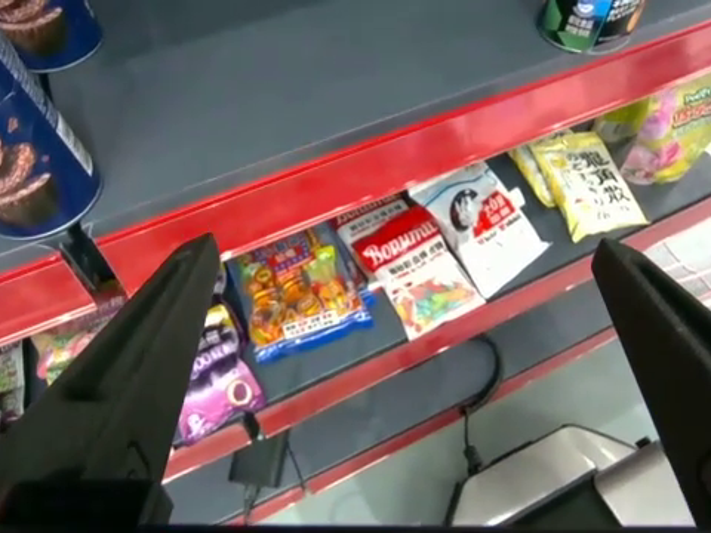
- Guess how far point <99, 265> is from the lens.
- That's 11.5 inches.
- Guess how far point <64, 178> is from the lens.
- About 10.2 inches.
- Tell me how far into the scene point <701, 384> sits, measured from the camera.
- Approximately 3.5 inches.
